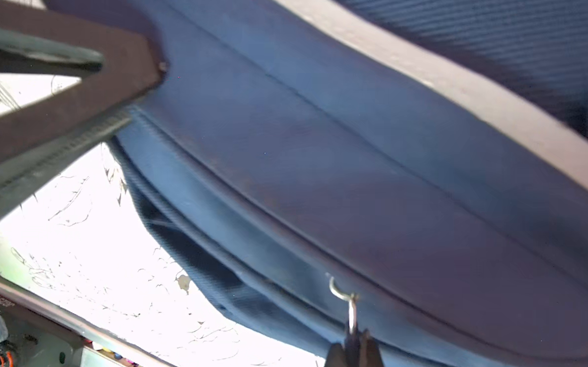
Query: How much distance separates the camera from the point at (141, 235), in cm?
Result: 30.2cm
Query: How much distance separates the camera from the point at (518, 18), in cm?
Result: 6.7cm
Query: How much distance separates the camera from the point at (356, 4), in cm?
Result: 7.8cm
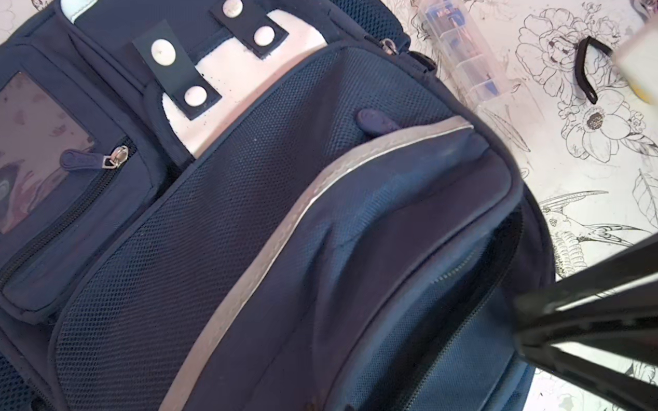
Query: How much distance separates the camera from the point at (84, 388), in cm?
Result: 16.3cm
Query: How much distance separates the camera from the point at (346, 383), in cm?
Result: 9.0cm
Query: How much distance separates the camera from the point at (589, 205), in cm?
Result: 34.8cm
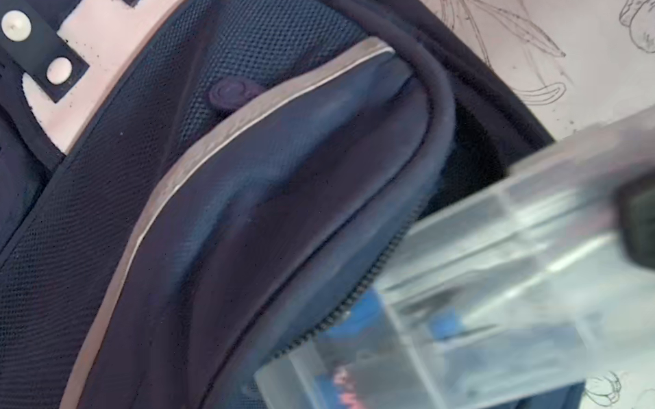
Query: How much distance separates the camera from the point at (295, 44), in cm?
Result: 16.3cm
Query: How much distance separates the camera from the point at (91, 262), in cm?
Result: 17.2cm
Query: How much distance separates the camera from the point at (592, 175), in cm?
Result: 11.4cm
